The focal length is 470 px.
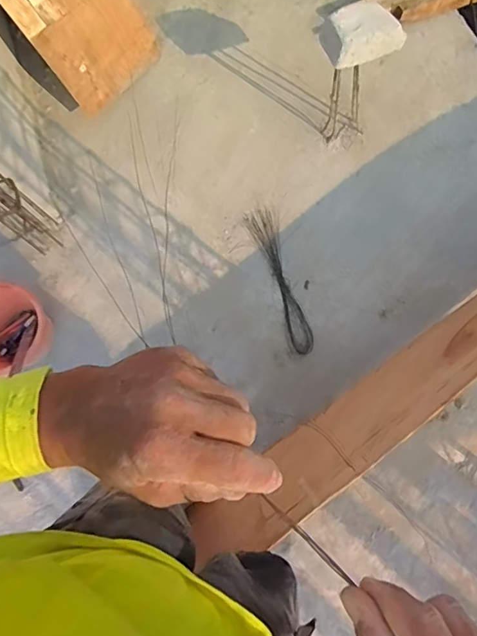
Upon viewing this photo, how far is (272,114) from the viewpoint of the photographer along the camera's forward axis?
1.488 meters

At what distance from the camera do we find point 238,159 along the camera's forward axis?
4.722ft

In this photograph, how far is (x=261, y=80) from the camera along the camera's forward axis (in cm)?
154.7

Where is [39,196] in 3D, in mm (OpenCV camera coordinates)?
(-576, -359, 1412)

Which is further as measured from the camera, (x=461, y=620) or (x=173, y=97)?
(x=173, y=97)

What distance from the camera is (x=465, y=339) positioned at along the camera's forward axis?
1.057 metres

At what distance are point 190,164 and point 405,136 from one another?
0.691 meters

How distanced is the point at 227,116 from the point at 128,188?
404 millimetres

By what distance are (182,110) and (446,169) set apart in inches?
34.02

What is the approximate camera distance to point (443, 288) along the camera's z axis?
1.277m

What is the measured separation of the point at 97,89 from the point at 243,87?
1.538 feet

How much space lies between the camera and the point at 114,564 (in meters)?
0.437

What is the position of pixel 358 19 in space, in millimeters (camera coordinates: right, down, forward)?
(272, -679, 1002)

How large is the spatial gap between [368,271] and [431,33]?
86.6 cm

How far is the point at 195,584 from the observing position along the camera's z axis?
1.478 ft

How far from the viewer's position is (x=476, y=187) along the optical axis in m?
1.344

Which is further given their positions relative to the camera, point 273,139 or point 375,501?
point 273,139

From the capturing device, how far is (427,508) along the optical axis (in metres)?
1.183

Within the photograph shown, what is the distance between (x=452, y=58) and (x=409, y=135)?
32.7 centimetres

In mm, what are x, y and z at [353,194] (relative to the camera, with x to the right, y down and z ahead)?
(352, -379, 1389)

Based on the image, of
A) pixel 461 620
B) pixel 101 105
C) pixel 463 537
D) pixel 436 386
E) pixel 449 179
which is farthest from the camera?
pixel 101 105

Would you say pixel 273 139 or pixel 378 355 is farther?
pixel 273 139

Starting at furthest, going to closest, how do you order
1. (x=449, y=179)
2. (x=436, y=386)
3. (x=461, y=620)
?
(x=449, y=179) > (x=436, y=386) > (x=461, y=620)
